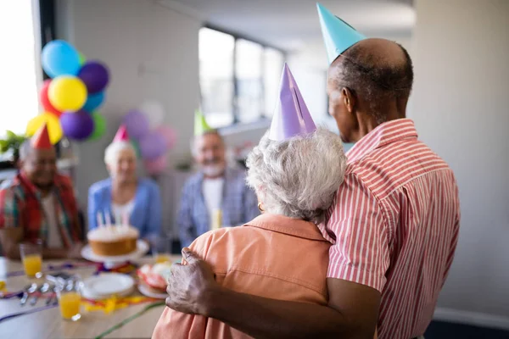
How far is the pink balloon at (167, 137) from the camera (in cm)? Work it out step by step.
Edge pixels: (159, 126), (173, 146)
Actual size ~ 26.6 cm
Apparent size = sqrt((173 - 159)**2 + (146 - 126)**2) = 24 px
Focal length ~ 400 px
Distance = focal length * actual size / apparent size = 400 * 26.6 / 24 = 443.3 cm
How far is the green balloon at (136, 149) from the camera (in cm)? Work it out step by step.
Edge pixels: (132, 139), (141, 157)
Actual size ~ 20.5 cm
Apparent size = sqrt((141 - 132)**2 + (157 - 139)**2) = 20 px
Distance = focal length * actual size / apparent size = 400 * 20.5 / 20 = 410.0 cm
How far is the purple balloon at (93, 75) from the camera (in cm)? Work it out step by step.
Edge pixels: (93, 60), (93, 93)
Actual size ~ 24.6 cm
Apparent size = 93 - 60 = 33 px
Distance = focal length * actual size / apparent size = 400 * 24.6 / 33 = 298.2 cm
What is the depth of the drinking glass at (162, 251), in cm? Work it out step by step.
Edge pixels: (160, 237), (160, 262)
Actual size ~ 12.1 cm
Apparent size = 262 - 237 = 25 px
Distance = focal length * actual size / apparent size = 400 * 12.1 / 25 = 193.6 cm
